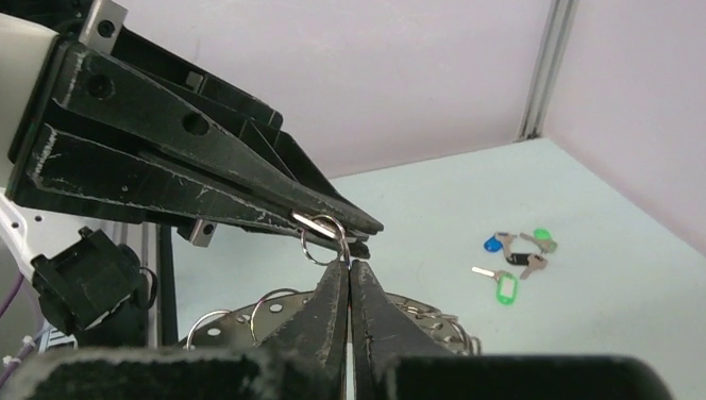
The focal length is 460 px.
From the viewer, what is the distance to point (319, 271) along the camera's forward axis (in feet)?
2.012

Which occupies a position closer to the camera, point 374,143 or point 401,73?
point 401,73

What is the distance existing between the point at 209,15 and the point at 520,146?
58.0 centimetres

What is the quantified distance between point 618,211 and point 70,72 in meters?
0.759

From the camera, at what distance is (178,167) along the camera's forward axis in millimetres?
170

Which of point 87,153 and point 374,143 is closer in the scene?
point 87,153

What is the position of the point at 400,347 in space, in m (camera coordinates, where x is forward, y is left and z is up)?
(0.078, -0.008, -0.025)

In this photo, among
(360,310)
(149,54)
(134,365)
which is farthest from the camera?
(149,54)

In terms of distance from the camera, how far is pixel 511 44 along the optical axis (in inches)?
32.27

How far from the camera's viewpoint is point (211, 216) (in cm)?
17.5

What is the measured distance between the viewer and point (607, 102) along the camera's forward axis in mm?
750

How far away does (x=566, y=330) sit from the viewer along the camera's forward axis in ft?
1.745

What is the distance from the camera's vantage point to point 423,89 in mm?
818

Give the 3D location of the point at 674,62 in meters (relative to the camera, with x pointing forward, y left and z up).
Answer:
(0.631, -0.443, 0.189)

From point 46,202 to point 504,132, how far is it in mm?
890

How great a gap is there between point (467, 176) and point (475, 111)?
0.540 ft

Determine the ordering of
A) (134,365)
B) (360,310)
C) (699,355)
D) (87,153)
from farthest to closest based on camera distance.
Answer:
(699,355) > (87,153) > (360,310) > (134,365)

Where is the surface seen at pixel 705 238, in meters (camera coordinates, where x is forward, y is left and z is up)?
(0.630, -0.492, -0.054)

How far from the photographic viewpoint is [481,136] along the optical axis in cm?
92.3

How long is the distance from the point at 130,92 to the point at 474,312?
491 millimetres

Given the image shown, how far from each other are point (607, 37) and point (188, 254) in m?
0.722

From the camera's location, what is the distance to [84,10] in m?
0.213

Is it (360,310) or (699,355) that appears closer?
(360,310)
